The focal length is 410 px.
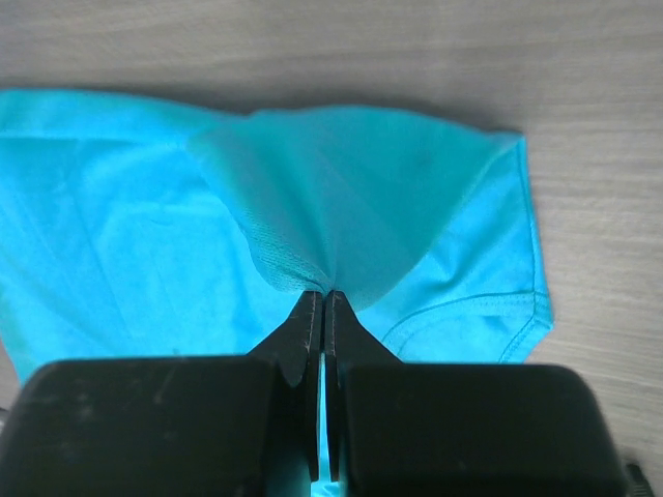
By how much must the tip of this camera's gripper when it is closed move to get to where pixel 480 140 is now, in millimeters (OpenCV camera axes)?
(79, -74, 59)

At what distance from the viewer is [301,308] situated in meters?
0.122

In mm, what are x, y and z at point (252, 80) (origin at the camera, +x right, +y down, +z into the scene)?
(-49, -103, 247)

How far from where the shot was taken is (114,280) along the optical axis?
381 millimetres

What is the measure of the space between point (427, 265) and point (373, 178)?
0.222ft

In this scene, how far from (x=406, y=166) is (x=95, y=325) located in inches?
14.84

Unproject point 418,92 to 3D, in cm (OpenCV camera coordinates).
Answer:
(4.6, -8.3, 21.7)

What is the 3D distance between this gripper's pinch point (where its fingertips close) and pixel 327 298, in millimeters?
16

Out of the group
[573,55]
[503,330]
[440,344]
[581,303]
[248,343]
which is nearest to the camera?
[573,55]

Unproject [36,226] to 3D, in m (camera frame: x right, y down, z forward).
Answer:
(-0.286, -0.021, 0.388)

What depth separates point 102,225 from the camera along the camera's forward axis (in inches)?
13.93

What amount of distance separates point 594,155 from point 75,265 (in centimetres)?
43.4

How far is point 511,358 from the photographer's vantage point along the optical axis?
260mm

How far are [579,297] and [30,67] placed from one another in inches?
16.37

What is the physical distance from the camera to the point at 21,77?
1.035ft

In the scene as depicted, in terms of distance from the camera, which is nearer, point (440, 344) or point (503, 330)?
point (503, 330)

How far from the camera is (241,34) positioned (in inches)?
9.36

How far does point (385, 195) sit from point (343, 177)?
0.026 metres

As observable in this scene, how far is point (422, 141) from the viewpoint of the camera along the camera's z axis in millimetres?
221

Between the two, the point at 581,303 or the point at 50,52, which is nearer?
the point at 581,303

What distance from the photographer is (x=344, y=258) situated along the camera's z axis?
0.180m

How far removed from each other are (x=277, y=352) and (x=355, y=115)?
0.171m

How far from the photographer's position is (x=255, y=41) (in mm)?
237

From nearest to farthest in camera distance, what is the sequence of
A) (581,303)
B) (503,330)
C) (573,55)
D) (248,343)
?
(573,55) < (581,303) < (503,330) < (248,343)

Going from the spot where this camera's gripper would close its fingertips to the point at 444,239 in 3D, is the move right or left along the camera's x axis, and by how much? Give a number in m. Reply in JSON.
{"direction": "right", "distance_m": 0.069}

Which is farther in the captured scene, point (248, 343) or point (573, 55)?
point (248, 343)

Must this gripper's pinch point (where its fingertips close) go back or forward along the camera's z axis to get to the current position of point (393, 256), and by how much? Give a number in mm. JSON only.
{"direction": "forward", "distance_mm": 55}
